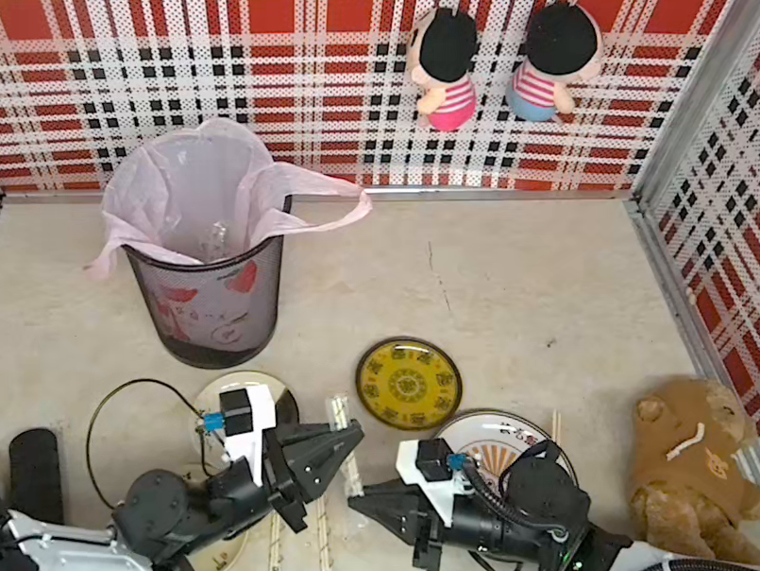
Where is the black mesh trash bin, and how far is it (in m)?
(210, 314), 0.891 m
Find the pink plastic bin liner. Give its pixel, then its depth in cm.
(213, 191), 96.4 cm
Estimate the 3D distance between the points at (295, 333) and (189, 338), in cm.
18.1
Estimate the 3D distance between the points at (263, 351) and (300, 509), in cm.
40.4
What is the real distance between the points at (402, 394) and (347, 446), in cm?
33.1
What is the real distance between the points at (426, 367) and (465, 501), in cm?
32.7
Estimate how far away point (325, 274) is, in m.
1.117
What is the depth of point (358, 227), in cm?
81.1
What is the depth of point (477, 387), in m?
0.984
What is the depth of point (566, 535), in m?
0.596
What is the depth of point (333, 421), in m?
0.656
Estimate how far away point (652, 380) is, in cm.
101.7
